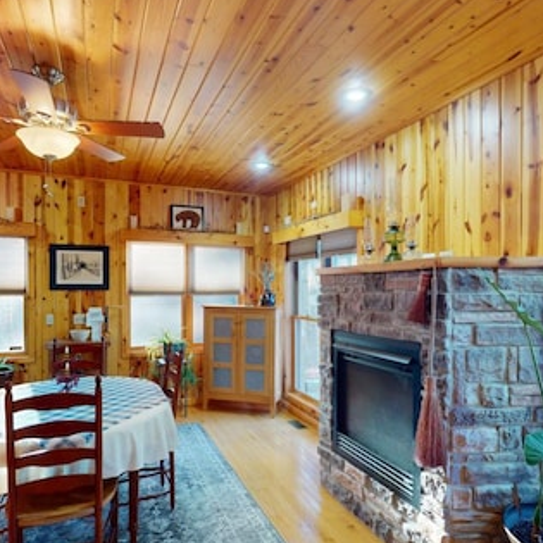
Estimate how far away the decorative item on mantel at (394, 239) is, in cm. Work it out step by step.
Edges: (393, 223), (394, 261)
Physical span ≈ 25.1 cm
Span in the image = √((394 - 393)² + (261 - 223)²) = 38 px
Focal length ≈ 440 px
Distance = focal length · physical span / span in the image = 440 · 25.1 / 38 = 290.6 cm
